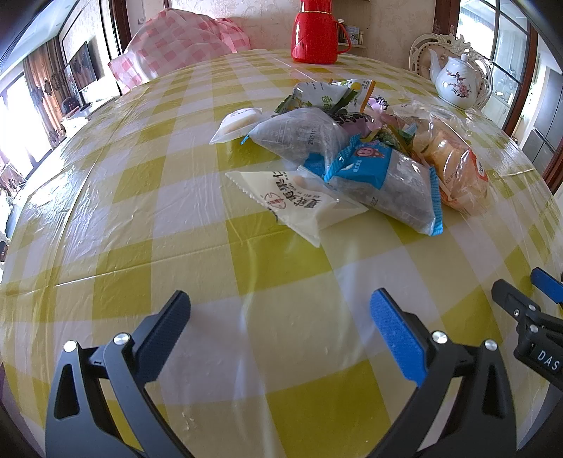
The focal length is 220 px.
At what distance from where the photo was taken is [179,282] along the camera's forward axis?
11.8 centimetres

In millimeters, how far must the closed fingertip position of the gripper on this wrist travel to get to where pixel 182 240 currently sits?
72

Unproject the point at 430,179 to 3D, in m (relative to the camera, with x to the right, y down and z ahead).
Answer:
(0.114, -0.040, 0.133)

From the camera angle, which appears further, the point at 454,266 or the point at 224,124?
the point at 224,124

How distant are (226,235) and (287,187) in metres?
0.050

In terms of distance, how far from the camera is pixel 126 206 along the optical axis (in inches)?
6.15

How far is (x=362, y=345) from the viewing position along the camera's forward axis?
0.097m

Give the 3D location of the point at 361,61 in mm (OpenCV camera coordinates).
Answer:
(290, -612, 560)

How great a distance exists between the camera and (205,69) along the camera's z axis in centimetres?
47.1

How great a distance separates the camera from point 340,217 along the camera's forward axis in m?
0.130

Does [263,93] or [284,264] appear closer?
[284,264]

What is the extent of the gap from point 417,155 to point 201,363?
21.9cm

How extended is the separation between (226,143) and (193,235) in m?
0.114

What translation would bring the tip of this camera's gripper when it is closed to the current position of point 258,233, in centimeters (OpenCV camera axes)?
(-1.4, -3.4, 0.8)

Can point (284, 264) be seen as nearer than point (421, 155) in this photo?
Yes

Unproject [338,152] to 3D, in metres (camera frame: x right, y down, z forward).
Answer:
(0.043, -0.058, 0.149)

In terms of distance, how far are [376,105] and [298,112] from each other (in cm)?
14.6

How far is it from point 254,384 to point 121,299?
98mm

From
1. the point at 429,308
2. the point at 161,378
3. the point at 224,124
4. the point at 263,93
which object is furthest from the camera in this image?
the point at 263,93

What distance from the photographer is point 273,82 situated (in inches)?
13.15

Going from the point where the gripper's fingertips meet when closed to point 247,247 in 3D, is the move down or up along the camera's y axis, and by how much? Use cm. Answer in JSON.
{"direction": "up", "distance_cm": 2.5}

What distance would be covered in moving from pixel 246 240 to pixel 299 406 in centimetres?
10.1

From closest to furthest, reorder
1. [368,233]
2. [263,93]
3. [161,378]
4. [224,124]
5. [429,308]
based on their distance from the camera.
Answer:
[161,378], [429,308], [368,233], [224,124], [263,93]

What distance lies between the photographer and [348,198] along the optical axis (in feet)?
0.439

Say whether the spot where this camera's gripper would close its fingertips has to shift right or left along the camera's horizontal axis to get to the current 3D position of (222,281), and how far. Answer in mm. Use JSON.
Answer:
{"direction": "left", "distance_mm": 33}

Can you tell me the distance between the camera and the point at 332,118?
175mm

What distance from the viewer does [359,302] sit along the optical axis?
0.365ft
